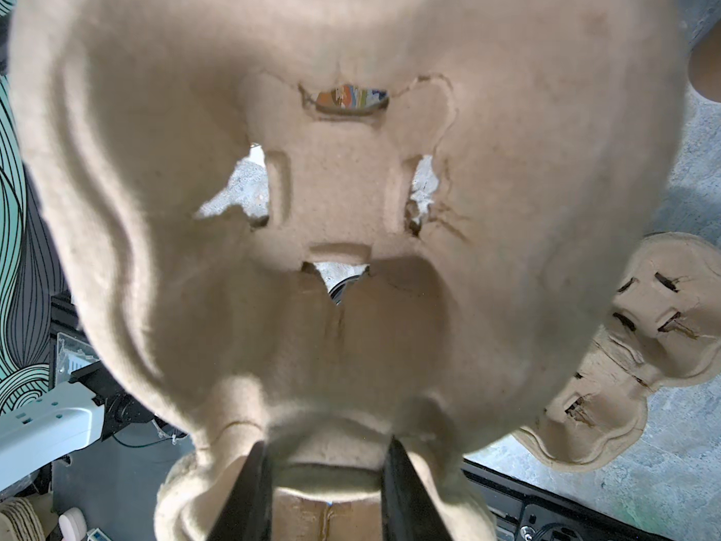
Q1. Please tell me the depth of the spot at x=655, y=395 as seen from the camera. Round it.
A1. About 0.38 m.

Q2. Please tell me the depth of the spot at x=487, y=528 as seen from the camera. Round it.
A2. About 0.10 m.

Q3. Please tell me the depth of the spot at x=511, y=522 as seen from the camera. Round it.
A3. About 0.42 m.

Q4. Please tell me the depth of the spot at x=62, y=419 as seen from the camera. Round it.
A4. About 0.35 m.

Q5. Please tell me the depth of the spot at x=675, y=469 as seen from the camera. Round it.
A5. About 0.38 m.

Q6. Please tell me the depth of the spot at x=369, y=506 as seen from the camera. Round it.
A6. About 0.09 m.

